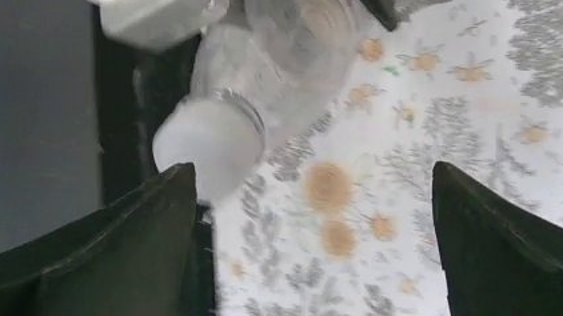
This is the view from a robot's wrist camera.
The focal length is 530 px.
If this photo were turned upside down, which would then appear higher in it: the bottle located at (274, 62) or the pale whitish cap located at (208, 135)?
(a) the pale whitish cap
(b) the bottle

a

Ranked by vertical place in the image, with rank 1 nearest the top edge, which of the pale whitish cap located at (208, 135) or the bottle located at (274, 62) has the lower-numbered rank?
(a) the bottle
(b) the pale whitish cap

a

